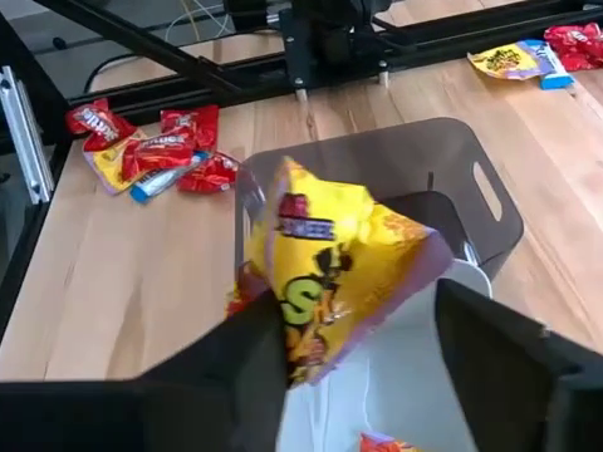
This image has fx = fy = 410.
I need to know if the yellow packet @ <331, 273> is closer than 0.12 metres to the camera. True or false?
true
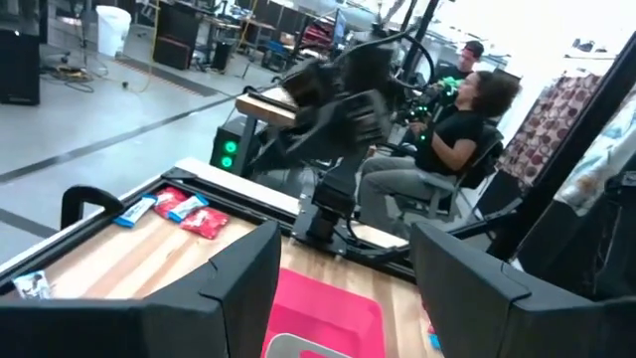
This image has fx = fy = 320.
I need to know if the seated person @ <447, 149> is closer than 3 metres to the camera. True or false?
true
